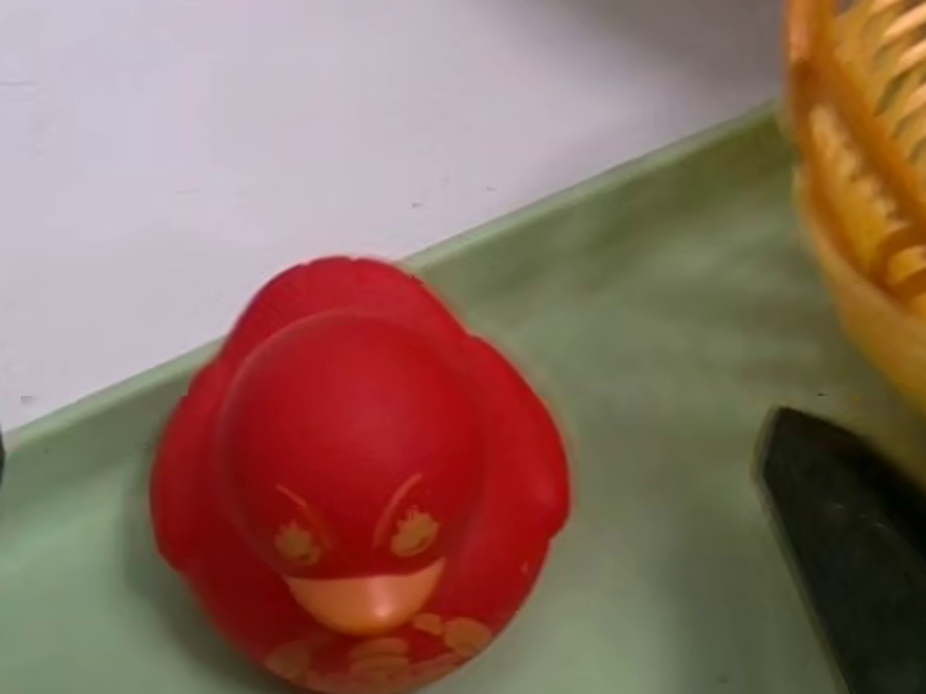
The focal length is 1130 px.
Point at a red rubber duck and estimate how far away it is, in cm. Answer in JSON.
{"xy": [358, 468], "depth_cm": 10.4}
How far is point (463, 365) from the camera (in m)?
0.113
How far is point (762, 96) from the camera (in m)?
0.180
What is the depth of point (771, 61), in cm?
18.5
